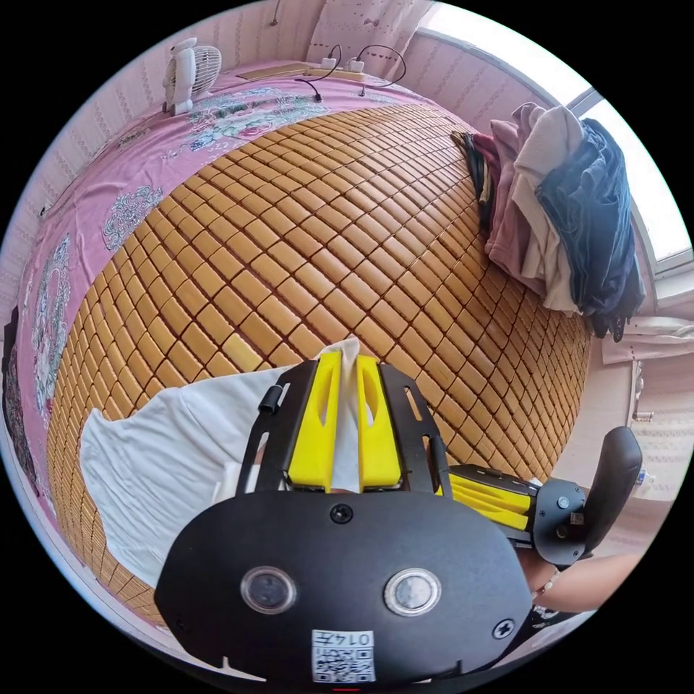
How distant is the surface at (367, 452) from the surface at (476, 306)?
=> 25.0 centimeters
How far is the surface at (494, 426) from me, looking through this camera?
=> 22.3 centimeters
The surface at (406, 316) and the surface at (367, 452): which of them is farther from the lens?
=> the surface at (406, 316)
